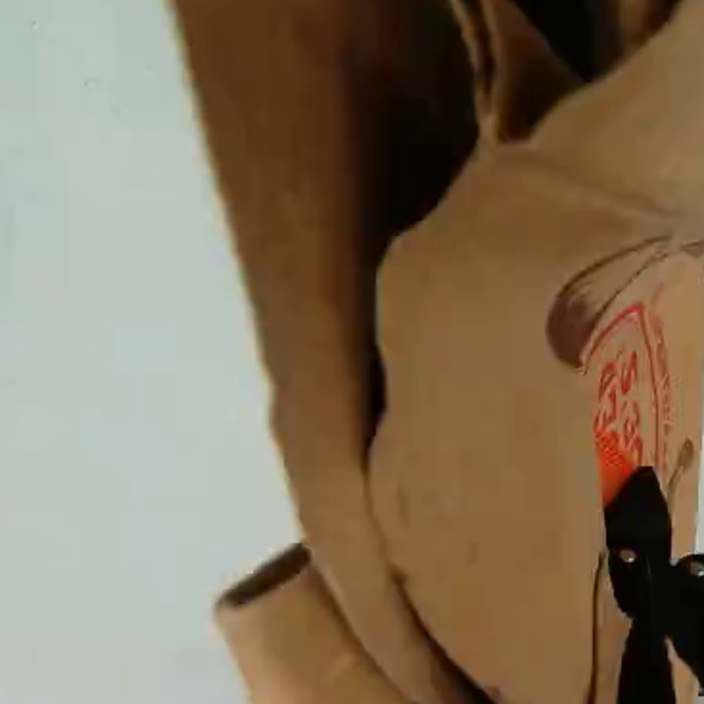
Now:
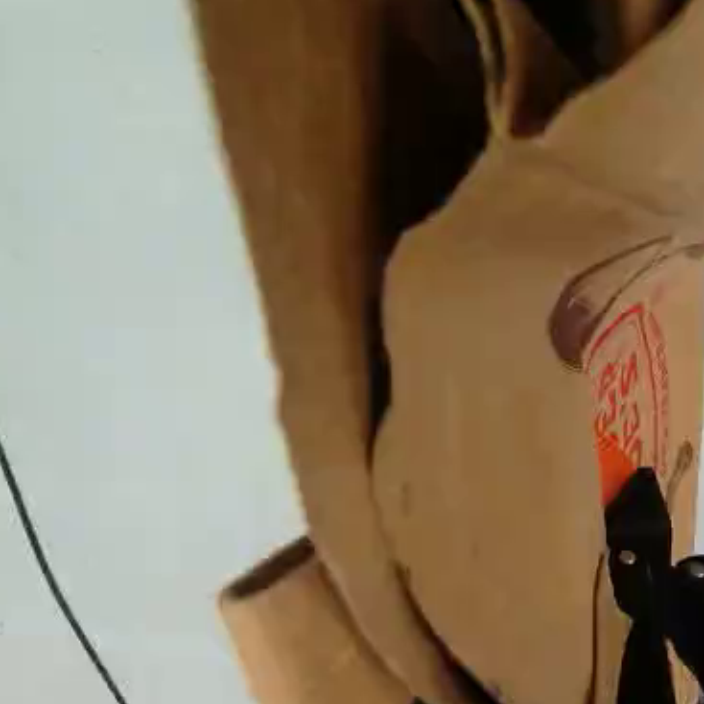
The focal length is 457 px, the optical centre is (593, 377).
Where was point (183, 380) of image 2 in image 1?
[77, 385]
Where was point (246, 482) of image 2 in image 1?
[153, 519]
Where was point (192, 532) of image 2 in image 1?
[87, 579]
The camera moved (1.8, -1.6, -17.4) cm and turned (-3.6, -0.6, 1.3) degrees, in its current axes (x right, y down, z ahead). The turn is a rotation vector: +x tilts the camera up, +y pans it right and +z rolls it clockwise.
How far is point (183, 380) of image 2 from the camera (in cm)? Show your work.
Same point in image 1: (77, 385)
Lens distortion: too large to triangulate
Estimated depth: about 78.7 cm
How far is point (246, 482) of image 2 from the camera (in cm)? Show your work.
Same point in image 1: (153, 519)
Lens distortion: too large to triangulate
Estimated depth: about 84.2 cm
